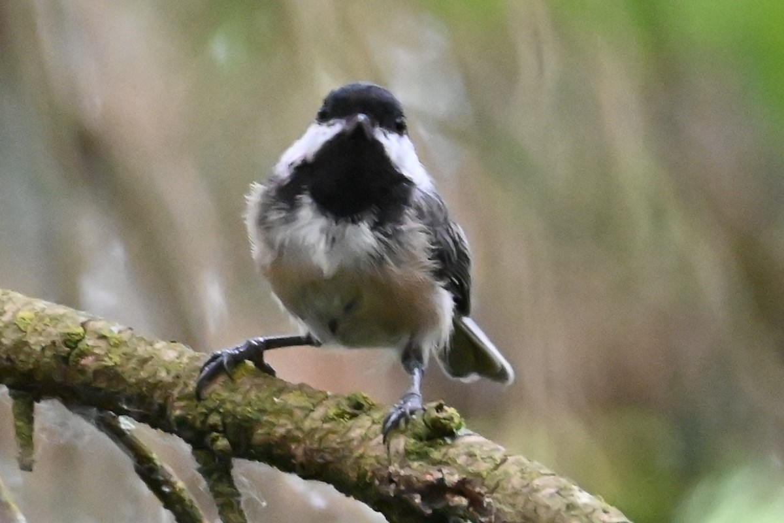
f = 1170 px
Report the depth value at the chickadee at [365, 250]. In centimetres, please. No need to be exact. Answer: Around 26 cm.
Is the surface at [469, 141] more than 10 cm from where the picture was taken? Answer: yes
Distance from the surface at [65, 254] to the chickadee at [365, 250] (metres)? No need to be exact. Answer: Looks like 0.09 m.
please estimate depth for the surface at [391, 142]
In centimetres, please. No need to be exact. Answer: It's 27 cm away.
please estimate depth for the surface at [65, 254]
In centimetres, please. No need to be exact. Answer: 30 cm or so.
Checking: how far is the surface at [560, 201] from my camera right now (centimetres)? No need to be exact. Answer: The surface at [560, 201] sits about 29 cm away.
